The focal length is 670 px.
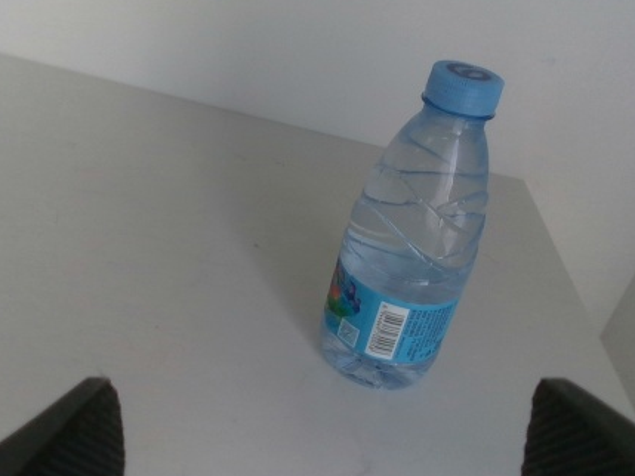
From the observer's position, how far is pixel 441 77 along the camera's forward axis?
10.70 inches

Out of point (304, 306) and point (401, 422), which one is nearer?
point (401, 422)

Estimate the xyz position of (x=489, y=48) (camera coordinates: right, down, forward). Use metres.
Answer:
(0.146, -0.162, 0.582)

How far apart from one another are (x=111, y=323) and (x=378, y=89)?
1.191 ft

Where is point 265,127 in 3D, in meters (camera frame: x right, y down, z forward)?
(-0.048, -0.103, 0.624)

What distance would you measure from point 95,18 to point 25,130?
14.8 centimetres

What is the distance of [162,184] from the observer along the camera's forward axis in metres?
0.486

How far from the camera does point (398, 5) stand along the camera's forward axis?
0.574 m

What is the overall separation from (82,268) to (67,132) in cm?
18.2

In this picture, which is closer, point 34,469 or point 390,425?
point 34,469

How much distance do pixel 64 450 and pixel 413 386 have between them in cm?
28.7

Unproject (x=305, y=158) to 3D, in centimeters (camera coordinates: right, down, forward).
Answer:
(-1.0, -6.9, 58.5)

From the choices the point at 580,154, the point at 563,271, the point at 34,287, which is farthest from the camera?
the point at 580,154

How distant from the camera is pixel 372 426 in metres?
0.328

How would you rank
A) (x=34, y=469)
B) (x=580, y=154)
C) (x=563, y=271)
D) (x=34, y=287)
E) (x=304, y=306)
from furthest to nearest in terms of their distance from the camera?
(x=580, y=154) → (x=563, y=271) → (x=304, y=306) → (x=34, y=287) → (x=34, y=469)

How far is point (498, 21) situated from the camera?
0.571 m

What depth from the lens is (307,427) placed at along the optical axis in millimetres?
318

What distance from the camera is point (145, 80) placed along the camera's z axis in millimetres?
625

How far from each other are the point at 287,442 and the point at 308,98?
15.37 inches

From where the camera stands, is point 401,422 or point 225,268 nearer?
point 401,422

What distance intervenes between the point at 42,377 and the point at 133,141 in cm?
27.2

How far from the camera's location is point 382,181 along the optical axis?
0.301 metres

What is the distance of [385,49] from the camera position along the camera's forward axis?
59.7 cm
